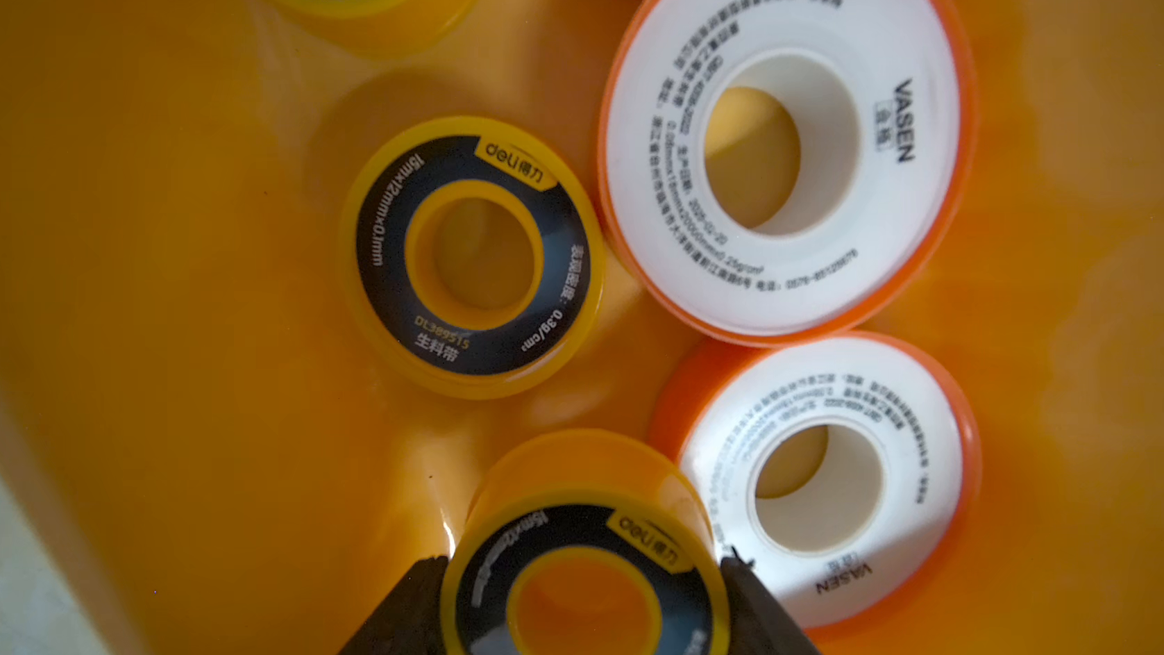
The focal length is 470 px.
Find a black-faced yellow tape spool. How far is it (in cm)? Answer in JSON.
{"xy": [477, 353], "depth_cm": 9.6}
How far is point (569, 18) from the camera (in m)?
0.095
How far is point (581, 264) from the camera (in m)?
0.092
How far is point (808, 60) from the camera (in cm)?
8.2
